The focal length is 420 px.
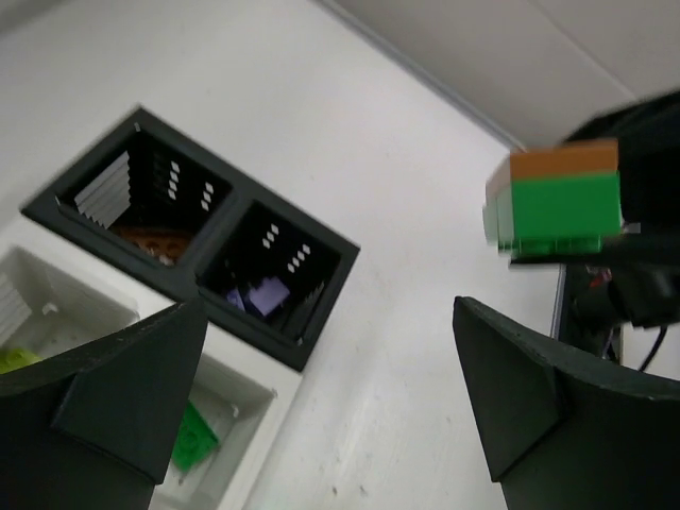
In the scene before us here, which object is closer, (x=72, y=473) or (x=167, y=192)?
(x=72, y=473)

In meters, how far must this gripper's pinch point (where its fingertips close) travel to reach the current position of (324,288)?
0.15

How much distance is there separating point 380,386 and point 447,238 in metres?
0.22

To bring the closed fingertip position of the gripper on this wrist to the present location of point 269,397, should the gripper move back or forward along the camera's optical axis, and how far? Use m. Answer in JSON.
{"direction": "forward", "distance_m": 0.106}

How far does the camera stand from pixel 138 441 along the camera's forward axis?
0.10 metres

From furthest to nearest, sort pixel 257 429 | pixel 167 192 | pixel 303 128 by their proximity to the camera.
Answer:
1. pixel 303 128
2. pixel 167 192
3. pixel 257 429

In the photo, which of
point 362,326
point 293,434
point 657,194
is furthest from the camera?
point 362,326

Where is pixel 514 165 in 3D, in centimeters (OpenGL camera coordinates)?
(5.5, 3.1, -13.3)

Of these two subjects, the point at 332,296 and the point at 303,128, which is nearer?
the point at 332,296

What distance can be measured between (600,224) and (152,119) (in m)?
0.28

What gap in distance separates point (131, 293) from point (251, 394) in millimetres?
100

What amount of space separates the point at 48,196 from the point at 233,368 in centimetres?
14.7

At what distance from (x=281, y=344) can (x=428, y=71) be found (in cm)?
60.9

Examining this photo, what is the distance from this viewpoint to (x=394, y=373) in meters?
0.43

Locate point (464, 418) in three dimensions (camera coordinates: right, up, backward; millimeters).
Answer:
(131, -169, -446)

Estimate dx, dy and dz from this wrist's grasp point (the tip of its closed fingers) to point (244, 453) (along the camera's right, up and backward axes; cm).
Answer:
(-4.9, -9.0, -8.0)

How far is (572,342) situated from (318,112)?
1.477ft

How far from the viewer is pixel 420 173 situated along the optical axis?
1.868 feet

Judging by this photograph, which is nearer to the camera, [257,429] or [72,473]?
[72,473]

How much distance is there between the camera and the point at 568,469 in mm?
74

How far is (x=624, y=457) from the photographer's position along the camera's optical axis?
60 mm

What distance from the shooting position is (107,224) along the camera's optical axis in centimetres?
32.7

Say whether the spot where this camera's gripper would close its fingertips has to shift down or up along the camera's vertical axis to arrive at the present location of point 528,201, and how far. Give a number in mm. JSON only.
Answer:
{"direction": "up", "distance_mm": 35}

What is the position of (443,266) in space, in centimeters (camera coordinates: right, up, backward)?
(12.6, -0.6, -52.0)

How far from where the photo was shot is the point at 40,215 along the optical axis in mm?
234

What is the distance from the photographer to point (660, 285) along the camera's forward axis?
1.508ft

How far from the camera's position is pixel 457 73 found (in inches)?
27.75
